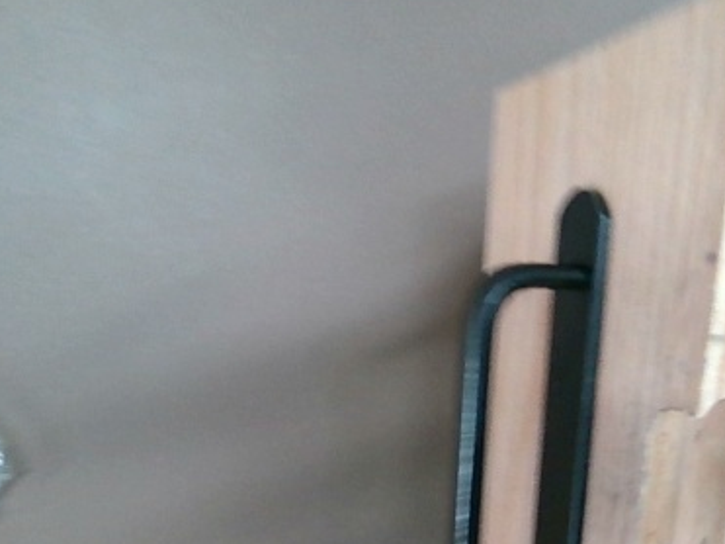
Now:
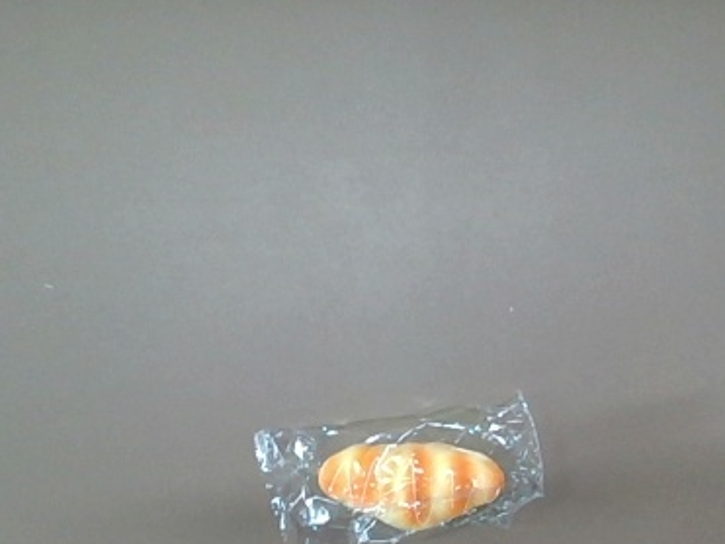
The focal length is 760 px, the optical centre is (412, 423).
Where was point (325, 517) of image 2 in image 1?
out of view
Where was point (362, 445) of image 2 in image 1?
out of view
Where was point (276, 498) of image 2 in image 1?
out of view
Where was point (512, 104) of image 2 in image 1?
out of view
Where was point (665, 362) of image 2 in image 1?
[115, 253]
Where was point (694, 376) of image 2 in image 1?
[163, 260]
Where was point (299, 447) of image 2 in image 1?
out of view
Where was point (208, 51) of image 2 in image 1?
out of view
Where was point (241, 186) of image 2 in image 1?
out of view
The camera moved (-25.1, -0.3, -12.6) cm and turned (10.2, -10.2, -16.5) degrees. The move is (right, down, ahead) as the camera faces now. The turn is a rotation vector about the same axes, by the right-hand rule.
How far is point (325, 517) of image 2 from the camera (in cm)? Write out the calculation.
In image 1: out of view, so can't triangulate
Estimated depth ≈ 56.5 cm
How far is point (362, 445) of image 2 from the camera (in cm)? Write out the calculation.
In image 1: out of view, so can't triangulate
Estimated depth ≈ 55.7 cm
